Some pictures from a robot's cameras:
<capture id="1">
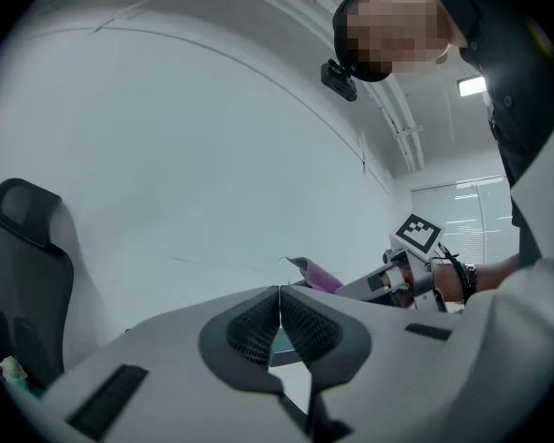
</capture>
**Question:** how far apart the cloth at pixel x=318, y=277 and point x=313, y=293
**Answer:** roughly 13.5 cm

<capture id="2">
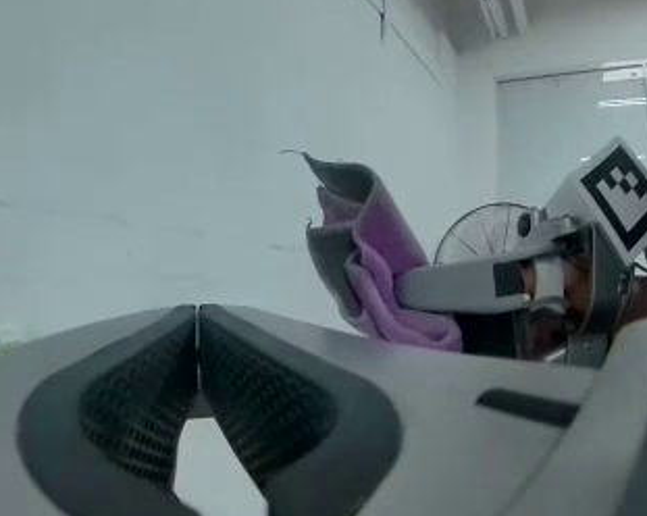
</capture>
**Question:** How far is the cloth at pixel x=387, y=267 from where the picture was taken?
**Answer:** Depth: 21.7 cm.

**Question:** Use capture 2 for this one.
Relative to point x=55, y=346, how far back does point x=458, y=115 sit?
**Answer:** It's 227.2 cm deeper.

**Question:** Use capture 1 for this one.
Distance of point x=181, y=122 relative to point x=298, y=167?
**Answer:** About 61.0 cm.

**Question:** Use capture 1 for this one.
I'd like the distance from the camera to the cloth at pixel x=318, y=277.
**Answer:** Depth: 21.5 cm.

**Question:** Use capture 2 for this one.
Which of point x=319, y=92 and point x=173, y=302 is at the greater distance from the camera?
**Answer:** Point x=319, y=92 is more distant.

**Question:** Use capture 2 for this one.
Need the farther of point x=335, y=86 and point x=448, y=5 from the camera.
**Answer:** Point x=448, y=5.

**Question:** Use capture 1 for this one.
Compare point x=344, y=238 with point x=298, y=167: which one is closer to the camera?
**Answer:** It's point x=298, y=167.

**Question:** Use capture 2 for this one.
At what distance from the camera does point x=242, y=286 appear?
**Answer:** About 85.4 cm from the camera.

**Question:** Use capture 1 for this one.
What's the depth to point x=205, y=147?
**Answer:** Approximately 48.9 cm.

